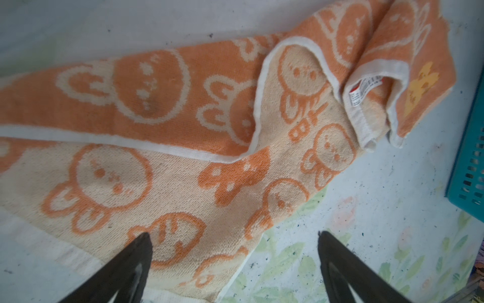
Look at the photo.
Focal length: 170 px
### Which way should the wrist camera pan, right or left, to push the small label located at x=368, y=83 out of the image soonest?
Left

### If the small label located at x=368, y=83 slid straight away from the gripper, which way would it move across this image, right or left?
Right

